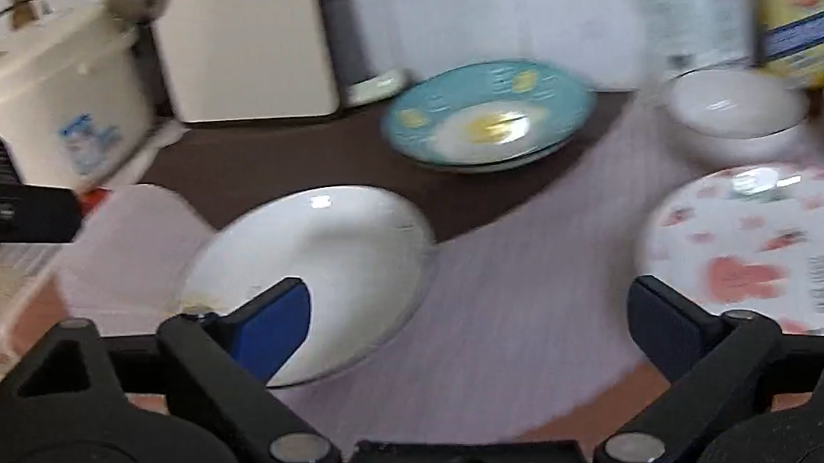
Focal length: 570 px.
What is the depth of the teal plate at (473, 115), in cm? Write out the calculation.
Physical size ≈ 20.6 cm
Edges: (383, 128), (593, 100)
Size in the image = √((593 - 383)² + (128 - 100)²) = 212 px
Distance = focal length · physical size / size in the image = 570 · 20.6 / 212 = 55.4 cm
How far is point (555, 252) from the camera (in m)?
0.413
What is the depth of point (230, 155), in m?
0.629
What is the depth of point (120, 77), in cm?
65.3
